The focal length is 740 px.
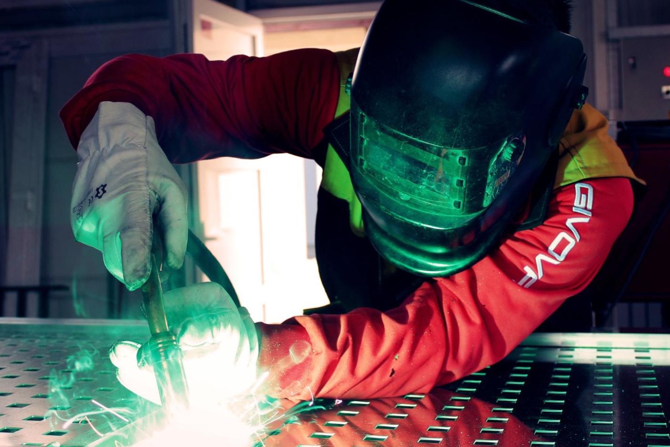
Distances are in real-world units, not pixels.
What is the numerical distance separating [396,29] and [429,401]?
0.42 metres

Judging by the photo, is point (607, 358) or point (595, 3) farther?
point (595, 3)

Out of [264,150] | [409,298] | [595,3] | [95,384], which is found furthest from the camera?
[595,3]

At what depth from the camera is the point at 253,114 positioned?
4.17 ft

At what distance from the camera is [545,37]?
2.68 feet

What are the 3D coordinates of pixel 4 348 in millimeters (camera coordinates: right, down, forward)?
(-469, 177, 1075)

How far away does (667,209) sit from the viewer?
6.95ft

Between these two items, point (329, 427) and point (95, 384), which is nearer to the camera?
point (329, 427)

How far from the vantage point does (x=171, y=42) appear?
3.44 m

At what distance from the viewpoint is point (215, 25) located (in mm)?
3743

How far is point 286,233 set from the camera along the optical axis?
15.5 feet

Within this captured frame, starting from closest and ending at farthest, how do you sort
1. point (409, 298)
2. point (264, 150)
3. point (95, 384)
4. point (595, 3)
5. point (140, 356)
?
point (140, 356) → point (95, 384) → point (409, 298) → point (264, 150) → point (595, 3)

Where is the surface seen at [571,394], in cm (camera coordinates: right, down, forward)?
(26, 19, 82)

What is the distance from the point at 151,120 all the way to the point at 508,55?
0.50 meters

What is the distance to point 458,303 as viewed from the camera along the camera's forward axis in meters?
0.97

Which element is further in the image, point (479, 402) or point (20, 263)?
point (20, 263)

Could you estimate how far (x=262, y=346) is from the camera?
86 centimetres

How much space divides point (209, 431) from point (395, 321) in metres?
0.33

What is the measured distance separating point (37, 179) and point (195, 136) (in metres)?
3.11

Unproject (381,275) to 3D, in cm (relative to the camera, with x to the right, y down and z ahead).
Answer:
(8, 9, 124)

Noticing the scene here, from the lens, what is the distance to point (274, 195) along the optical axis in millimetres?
4566

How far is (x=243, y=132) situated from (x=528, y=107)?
0.60m

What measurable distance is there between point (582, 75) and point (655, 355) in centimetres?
39
